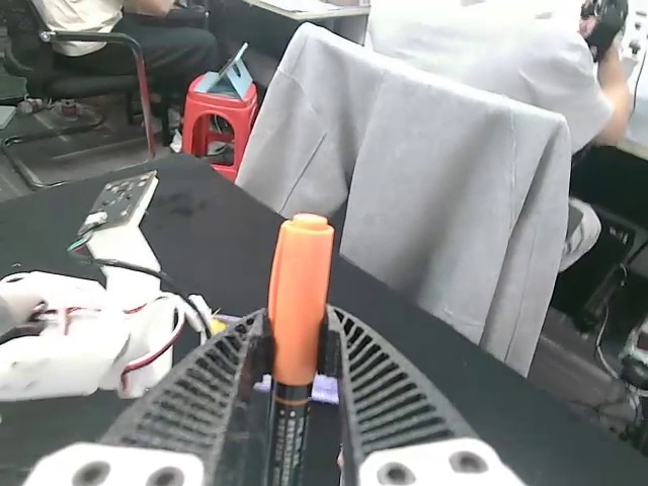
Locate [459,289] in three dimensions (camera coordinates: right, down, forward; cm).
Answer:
(24.0, 8.5, 78.5)

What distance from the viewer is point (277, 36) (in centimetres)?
215.8

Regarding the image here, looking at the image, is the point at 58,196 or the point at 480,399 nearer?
the point at 480,399

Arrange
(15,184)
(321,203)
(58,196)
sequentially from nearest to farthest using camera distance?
(58,196) → (321,203) → (15,184)

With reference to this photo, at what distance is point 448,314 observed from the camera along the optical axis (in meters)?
0.816

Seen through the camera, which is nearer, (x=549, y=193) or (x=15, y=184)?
(x=549, y=193)

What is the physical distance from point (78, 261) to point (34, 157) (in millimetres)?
1750

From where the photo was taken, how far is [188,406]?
9.1 cm

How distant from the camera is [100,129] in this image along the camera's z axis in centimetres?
228.1

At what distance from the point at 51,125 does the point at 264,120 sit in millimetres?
1819

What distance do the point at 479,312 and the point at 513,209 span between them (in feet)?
0.631

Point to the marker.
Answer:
(299, 294)

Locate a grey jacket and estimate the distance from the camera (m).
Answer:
(435,192), 0.746 m

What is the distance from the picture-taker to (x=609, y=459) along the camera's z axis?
468 mm

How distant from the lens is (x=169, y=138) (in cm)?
228.9

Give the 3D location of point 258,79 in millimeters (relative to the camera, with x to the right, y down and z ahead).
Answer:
(-306, -814, 2336)

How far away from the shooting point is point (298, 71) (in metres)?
0.823

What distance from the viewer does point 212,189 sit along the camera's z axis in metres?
0.750

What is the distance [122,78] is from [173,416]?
212.3 cm
